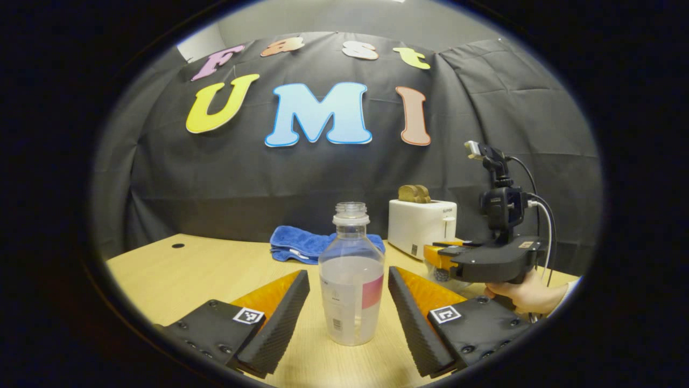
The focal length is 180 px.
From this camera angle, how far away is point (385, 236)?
24.10 inches

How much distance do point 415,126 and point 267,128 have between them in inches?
22.27

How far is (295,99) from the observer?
539 mm

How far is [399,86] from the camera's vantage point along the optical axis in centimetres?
57.4

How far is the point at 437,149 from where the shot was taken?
0.608m

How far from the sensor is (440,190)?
2.028ft

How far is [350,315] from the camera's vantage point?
12.5cm

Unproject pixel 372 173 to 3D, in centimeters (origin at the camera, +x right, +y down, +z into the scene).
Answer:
(9.5, -9.7, 59.0)

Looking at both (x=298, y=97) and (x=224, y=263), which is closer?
(x=224, y=263)

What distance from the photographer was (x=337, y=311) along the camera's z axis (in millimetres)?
128

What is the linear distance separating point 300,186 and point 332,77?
0.537 m

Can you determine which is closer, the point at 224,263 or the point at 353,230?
the point at 353,230

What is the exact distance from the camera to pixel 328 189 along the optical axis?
578 mm

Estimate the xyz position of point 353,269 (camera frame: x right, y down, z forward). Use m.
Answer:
(0.007, 0.065, 0.127)

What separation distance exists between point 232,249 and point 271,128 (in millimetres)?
501

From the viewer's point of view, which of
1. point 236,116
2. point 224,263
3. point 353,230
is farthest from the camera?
point 236,116

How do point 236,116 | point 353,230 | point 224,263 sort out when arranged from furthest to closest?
point 236,116 → point 224,263 → point 353,230

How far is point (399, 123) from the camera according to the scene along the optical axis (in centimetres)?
58.4

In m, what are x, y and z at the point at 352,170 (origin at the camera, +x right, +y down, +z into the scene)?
(0.027, -0.110, 0.581)

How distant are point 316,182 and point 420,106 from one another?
56.8cm

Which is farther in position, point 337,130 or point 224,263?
point 337,130

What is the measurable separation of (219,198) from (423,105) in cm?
94.4

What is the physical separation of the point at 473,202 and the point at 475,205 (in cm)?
1.9
